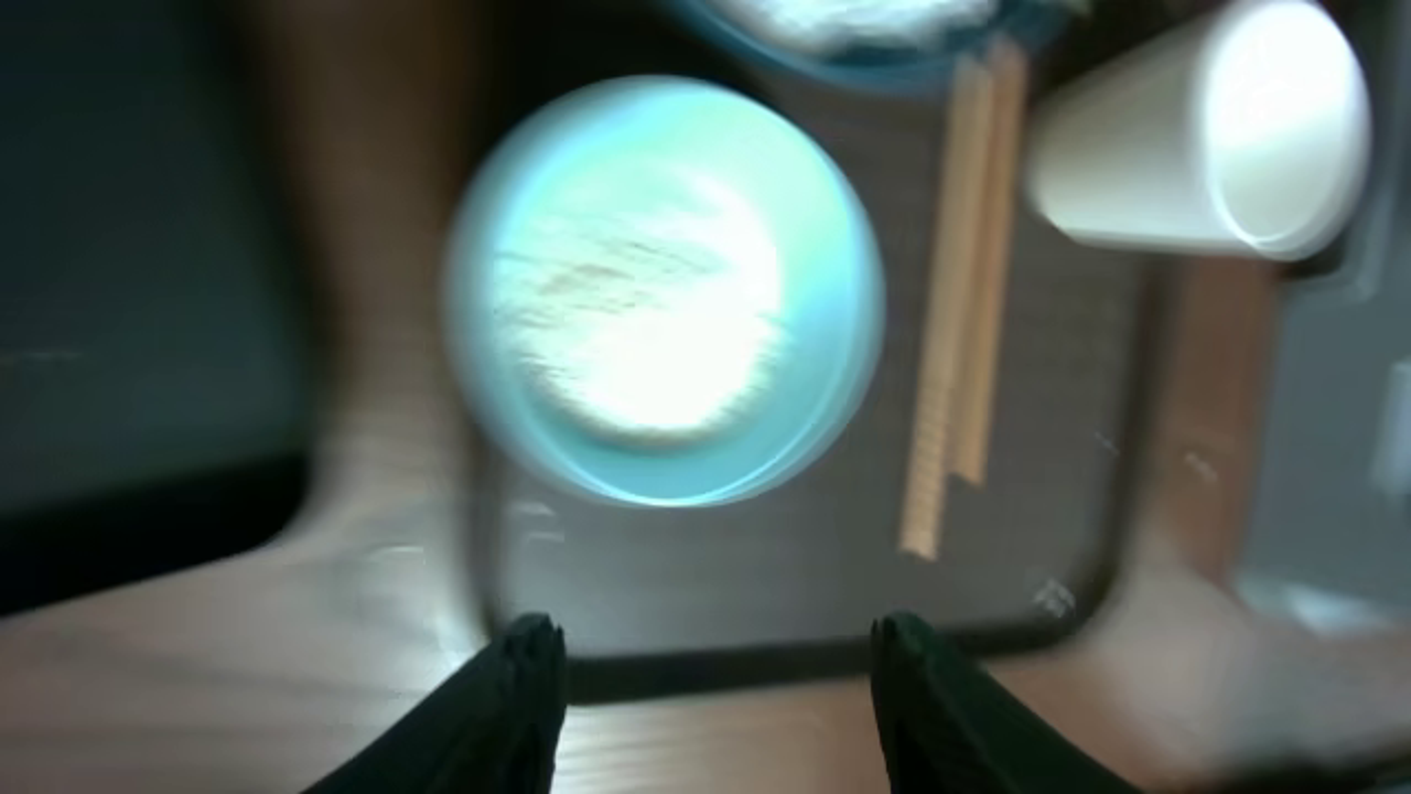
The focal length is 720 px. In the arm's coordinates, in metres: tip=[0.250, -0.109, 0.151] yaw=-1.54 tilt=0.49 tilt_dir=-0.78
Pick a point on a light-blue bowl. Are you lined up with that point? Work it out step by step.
Light-blue bowl: at (673, 117)
Spot straight below the gripper: (556, 466)
Error right in the image ≈ 0.035 m
Error up in the image ≈ 0.100 m
Image right, in the arm's axes = (cos(yaw), sin(yaw)) = (cos(-1.54), sin(-1.54)) = (0.031, -1.000)
Image up, in the arm's axes = (-sin(yaw), cos(yaw)) = (1.000, 0.031)
Move = error right × image right + error up × image up = 0.035 × (0.031, -1.000) + 0.100 × (1.000, 0.031) = (0.101, -0.032) m
New position = tip + move = (0.250, -0.109) + (0.101, -0.032) = (0.351, -0.141) m
Length of the move = √(0.101² + (-0.032)²) = 0.106 m
Lined up (within 0.02 m)? 0.106 ≥ 0.02, so no
